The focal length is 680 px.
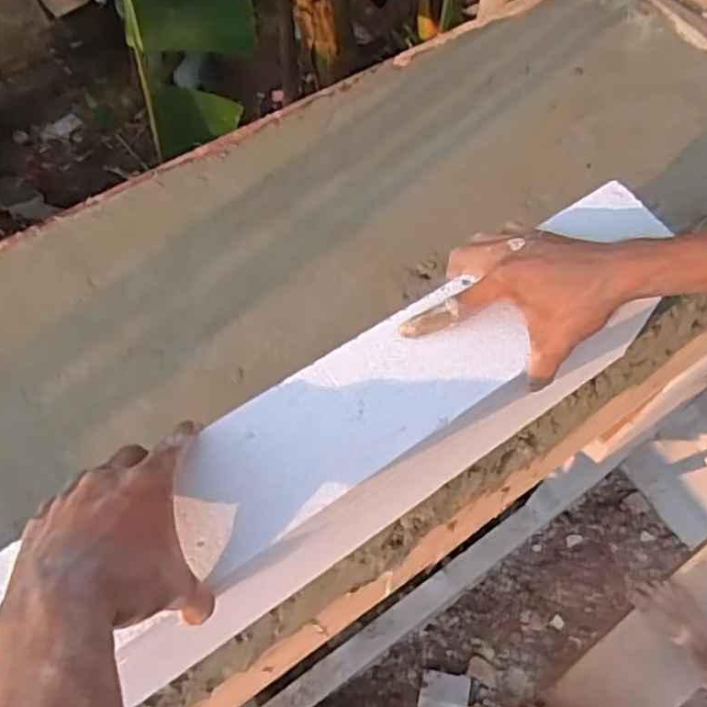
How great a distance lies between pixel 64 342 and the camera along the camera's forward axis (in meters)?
0.834

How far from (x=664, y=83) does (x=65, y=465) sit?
979 mm

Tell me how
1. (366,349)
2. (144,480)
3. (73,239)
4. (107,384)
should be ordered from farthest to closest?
(73,239), (107,384), (366,349), (144,480)

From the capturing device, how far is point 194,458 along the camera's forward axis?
49.1cm

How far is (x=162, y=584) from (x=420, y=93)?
2.661 feet

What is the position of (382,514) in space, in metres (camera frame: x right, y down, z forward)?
(0.032, 0.147, 0.618)

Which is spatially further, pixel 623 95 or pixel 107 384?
pixel 623 95

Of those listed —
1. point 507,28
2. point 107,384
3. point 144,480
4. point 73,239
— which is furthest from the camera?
point 507,28

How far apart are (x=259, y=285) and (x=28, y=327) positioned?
261 mm

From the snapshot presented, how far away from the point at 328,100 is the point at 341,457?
67.5 centimetres

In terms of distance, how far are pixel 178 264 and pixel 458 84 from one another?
1.590 feet

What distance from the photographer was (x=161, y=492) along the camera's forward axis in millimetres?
431

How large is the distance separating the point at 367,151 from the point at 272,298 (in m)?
0.279

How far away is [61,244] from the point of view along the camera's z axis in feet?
2.945

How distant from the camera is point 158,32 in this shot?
1.668 m

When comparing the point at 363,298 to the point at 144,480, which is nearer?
the point at 144,480

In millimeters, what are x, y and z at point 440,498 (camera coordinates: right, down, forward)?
(94, 148, 686)

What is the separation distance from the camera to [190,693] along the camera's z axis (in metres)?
0.646

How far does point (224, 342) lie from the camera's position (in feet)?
2.693

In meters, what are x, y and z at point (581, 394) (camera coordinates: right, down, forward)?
(0.263, 0.046, 0.736)

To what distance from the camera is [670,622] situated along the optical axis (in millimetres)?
1204

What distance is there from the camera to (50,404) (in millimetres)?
802

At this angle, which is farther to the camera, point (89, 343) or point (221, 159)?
point (221, 159)
